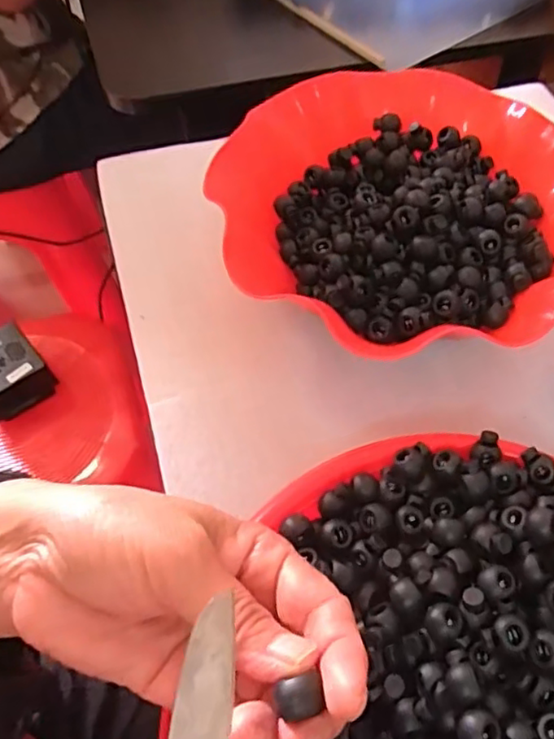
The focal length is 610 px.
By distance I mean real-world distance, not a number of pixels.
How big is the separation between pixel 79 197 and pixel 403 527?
86.9 cm

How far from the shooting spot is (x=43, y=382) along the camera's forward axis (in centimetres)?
68.3

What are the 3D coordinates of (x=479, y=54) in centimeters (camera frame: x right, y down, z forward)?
(20.2, -31.1, 58.2)

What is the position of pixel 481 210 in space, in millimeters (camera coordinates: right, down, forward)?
(126, -97, 358)

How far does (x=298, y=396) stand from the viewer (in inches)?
13.73

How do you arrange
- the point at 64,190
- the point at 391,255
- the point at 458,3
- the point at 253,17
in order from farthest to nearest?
1. the point at 64,190
2. the point at 253,17
3. the point at 458,3
4. the point at 391,255

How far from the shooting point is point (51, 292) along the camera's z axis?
1361 millimetres

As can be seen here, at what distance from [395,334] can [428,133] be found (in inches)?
6.68

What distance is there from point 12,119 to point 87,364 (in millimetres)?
311

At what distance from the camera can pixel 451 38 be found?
0.556m

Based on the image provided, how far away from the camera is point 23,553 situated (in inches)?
8.99

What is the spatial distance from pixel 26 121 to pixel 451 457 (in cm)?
72.6

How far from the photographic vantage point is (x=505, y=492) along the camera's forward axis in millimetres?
274

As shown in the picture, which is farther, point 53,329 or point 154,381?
point 53,329

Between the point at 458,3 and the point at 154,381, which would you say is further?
the point at 458,3

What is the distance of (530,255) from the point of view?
342 millimetres

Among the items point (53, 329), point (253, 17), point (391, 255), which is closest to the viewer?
point (391, 255)

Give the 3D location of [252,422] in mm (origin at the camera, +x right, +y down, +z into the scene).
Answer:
(-11, 30, 347)

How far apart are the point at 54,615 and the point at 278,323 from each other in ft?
0.671

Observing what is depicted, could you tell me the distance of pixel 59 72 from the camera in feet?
2.629

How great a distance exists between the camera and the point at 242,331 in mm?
377

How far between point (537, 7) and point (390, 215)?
45.8cm
